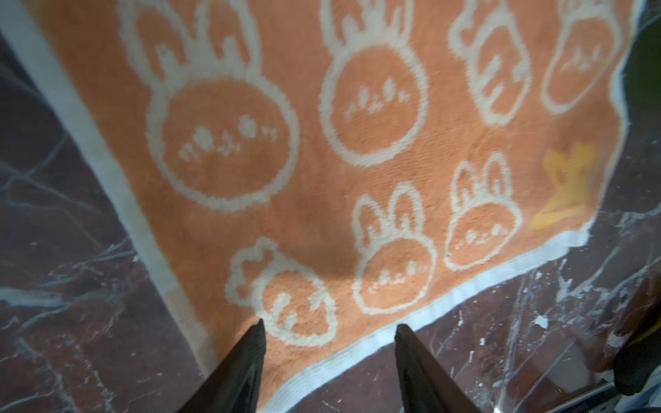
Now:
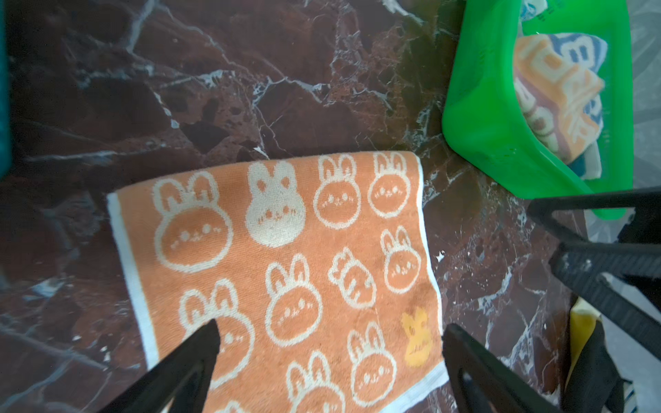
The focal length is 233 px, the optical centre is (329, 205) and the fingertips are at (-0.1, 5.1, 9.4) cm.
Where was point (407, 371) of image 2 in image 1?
[524, 234]
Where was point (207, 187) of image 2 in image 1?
out of view
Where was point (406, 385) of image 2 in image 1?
[515, 251]
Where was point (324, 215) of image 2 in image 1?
out of view
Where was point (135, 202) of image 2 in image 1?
out of view
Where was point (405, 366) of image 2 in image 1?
[525, 228]
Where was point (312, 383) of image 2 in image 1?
[393, 232]
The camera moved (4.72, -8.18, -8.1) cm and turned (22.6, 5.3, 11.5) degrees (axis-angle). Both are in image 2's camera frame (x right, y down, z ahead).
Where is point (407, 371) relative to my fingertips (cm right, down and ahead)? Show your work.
Match in image 1: (524, 234)
Lens distortion: small
Without the rotation = (524, 234) rotated by (-22.6, -5.3, -11.5) degrees = (517, 289)
Parallax in x = 517 - 407 = 110 px
Pixels from centre = 517 - 329 = 188 px
Depth = (focal length * move right - pixels from centre * move ahead) / parallax = (233 * 4.72 - 188 * (-8.1)) / 110 = (1099.76 - (-1522.8)) / 110 = 2622.56 / 110 = 23.8 cm
Right of the camera ≈ 8.0 cm
Down from the camera ≈ 15.9 cm
From the fingertips = (right, down, depth) - fingertips = (8.0, 15.9, 23.8) - (-0.1, 5.1, 9.4) = (8.1, 10.8, 14.4) cm
Between the fingers? no
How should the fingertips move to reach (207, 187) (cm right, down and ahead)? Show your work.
Match in image 1: out of view, so can't triangulate
Depth by eye ≈ 16.5 cm
Right of the camera = (x - centre x) * depth / focal length = (207 - 329) * 16.5 / 233 = -8.6 cm
Down from the camera = (y - centre y) * depth / focal length = (187 - 205) * 16.5 / 233 = -1.3 cm
From the fingertips = (right, down, depth) - fingertips = (-8.6, -1.3, 16.5) - (-0.1, 5.1, 9.4) = (-8.5, -6.4, 7.1) cm
Between the fingers? no
